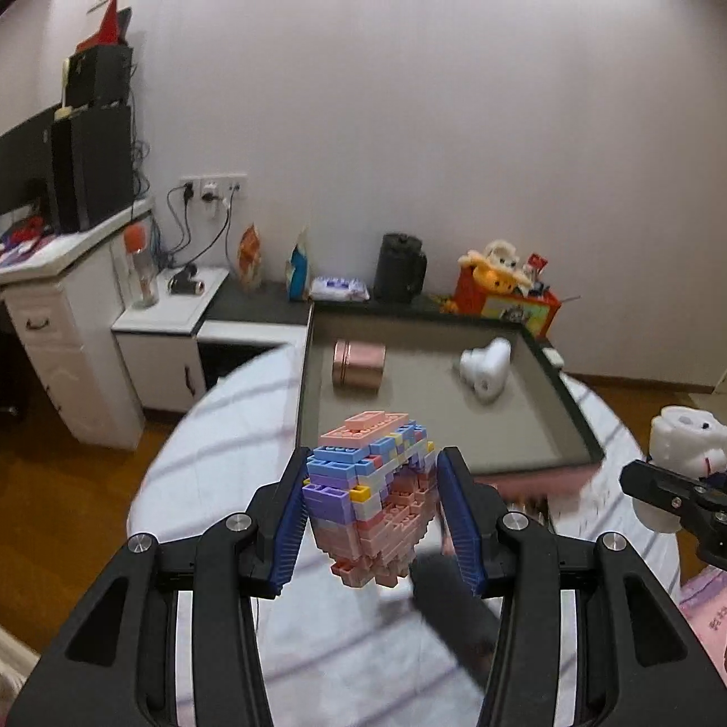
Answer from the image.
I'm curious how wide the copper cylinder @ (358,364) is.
around 51 millimetres
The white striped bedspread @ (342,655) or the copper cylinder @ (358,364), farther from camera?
the copper cylinder
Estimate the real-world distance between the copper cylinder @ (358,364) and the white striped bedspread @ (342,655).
around 266 millimetres
